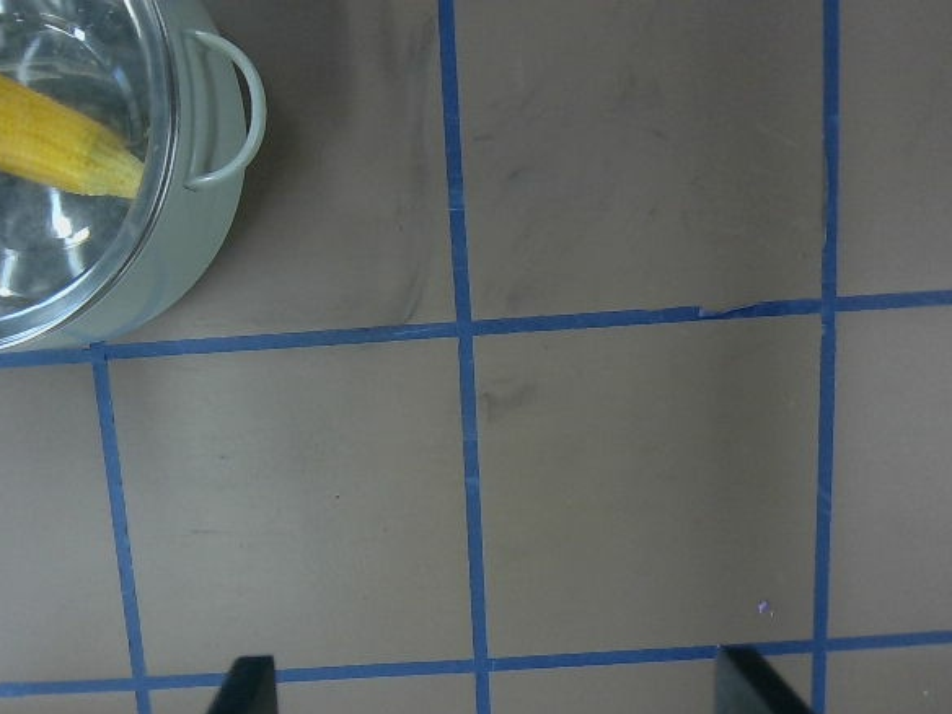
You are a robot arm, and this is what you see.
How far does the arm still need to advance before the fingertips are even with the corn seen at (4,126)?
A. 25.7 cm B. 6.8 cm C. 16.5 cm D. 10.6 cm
A
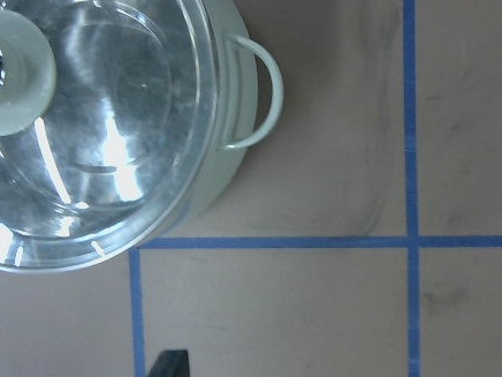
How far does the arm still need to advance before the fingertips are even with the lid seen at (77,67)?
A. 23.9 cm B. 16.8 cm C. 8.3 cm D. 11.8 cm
A
